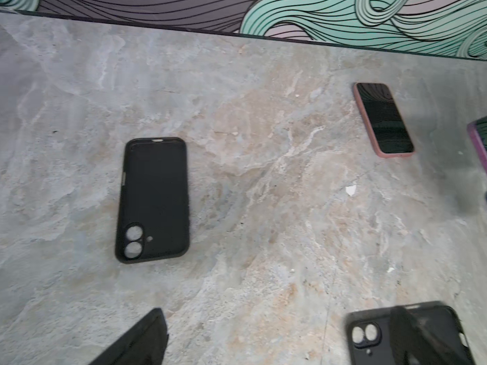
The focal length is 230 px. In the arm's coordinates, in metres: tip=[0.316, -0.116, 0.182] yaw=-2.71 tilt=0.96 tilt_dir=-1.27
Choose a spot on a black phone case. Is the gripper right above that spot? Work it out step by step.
Black phone case: pixel (154, 199)
Where the gripper would land: (244, 317)
Offset right in the image ≈ -0.115 m
Offset up in the image ≈ 0.120 m
Image right, in the arm's axes = (cos(yaw), sin(yaw)) = (cos(-2.71), sin(-2.71)) = (-0.908, -0.418)
Image up, in the arm's axes = (-sin(yaw), cos(yaw)) = (0.418, -0.908)
Move = offset right * image right + offset up * image up = -0.115 * (-0.908, -0.418) + 0.120 * (0.418, -0.908) = (0.155, -0.061) m
Goal = tip + move = (0.316, -0.116) + (0.155, -0.061) = (0.471, -0.177) m
Distance to move = sqrt(0.155^2 + (-0.061)^2) = 0.167 m
Lined up (within 0.02 m)? 0.167 >= 0.02, so no
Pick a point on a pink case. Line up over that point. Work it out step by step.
Pink case: pixel (381, 154)
Where the gripper would land: (244, 317)
Offset right in the image ≈ 0.211 m
Offset up in the image ≈ 0.216 m
Image right, in the arm's axes = (cos(yaw), sin(yaw)) = (cos(-2.71), sin(-2.71)) = (-0.908, -0.418)
Image up, in the arm's axes = (-sin(yaw), cos(yaw)) = (0.418, -0.908)
Move = offset right * image right + offset up * image up = 0.211 * (-0.908, -0.418) + 0.216 * (0.418, -0.908) = (-0.101, -0.284) m
Goal = tip + move = (0.316, -0.116) + (-0.101, -0.284) = (0.215, -0.400) m
Distance to move = sqrt((-0.101)^2 + (-0.284)^2) = 0.301 m
Already lined up (within 0.02 m)? 0.301 >= 0.02, so no
